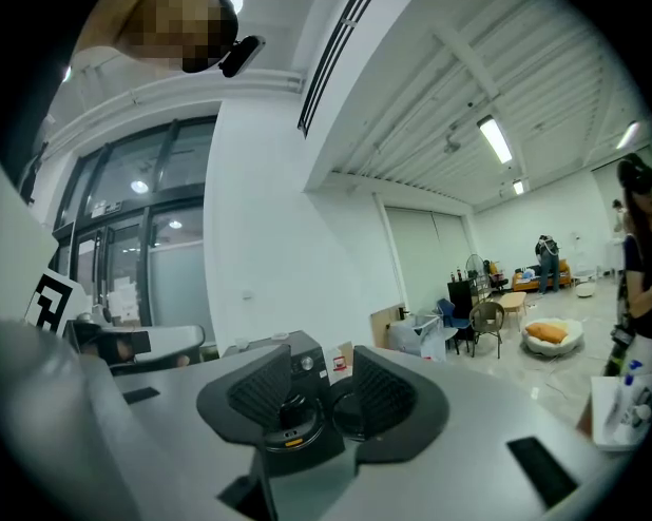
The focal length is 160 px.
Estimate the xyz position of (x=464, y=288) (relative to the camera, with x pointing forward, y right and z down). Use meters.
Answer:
(1.981, 2.143, 0.414)

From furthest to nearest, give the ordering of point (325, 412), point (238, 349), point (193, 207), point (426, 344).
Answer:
1. point (193, 207)
2. point (426, 344)
3. point (238, 349)
4. point (325, 412)

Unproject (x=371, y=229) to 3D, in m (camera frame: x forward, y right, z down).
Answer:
(2.049, 0.608, -0.414)

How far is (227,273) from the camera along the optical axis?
131.7 cm

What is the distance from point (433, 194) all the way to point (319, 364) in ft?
11.731

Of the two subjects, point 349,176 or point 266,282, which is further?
point 349,176

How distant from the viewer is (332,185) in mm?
1886

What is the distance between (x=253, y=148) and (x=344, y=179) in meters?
1.234

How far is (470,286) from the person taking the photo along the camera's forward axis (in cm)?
191.0

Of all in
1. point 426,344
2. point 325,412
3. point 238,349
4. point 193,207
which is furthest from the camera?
point 193,207

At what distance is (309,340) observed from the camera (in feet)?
2.939

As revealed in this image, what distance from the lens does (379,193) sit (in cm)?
220.5

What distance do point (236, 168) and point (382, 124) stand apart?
161.3 centimetres

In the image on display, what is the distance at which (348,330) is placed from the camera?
5.325ft

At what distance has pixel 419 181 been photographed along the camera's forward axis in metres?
2.353

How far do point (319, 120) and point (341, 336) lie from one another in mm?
2103

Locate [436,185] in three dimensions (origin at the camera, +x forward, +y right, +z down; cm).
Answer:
(248.0, 205.1, -141.8)

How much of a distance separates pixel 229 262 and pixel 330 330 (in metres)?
1.207

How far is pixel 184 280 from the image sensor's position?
1.371 m

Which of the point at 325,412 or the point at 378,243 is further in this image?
the point at 378,243

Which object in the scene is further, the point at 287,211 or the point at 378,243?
the point at 378,243

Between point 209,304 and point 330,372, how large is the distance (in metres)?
1.188

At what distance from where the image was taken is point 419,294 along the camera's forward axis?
2.314m
